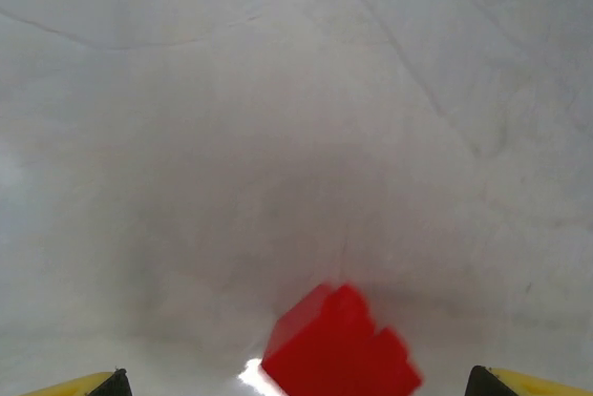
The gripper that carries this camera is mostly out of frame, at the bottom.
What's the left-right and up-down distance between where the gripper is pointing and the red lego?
right by 11 millimetres, up by 7 millimetres
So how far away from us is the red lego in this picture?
88 millimetres
